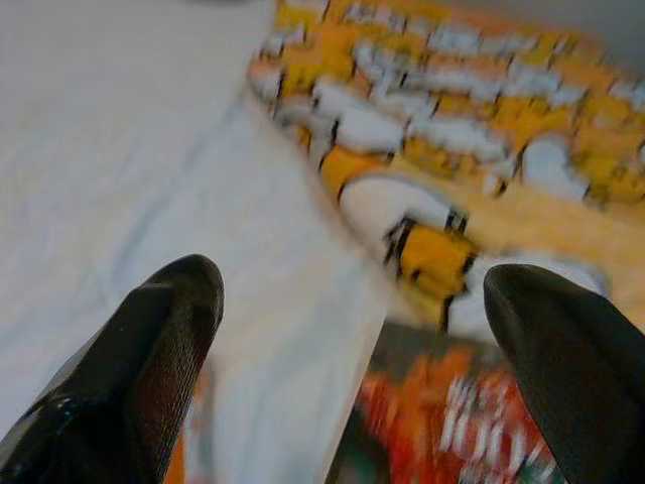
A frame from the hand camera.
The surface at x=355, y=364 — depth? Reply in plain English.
It's 28.2 cm away.

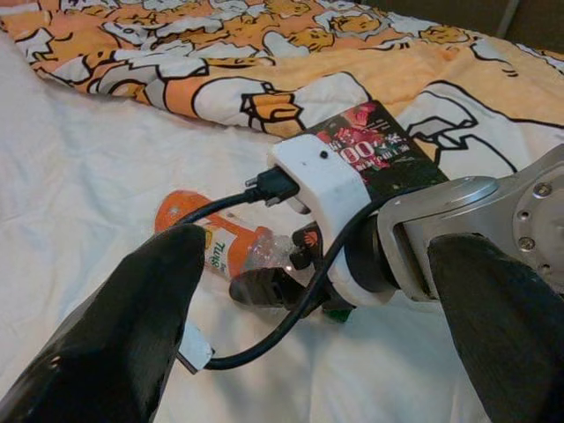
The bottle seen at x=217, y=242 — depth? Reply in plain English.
It's 30.7 cm away.

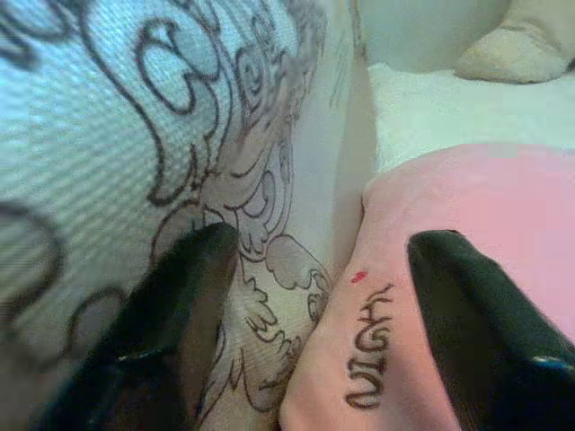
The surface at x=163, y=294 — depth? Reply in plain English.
It's 7.0 cm away.

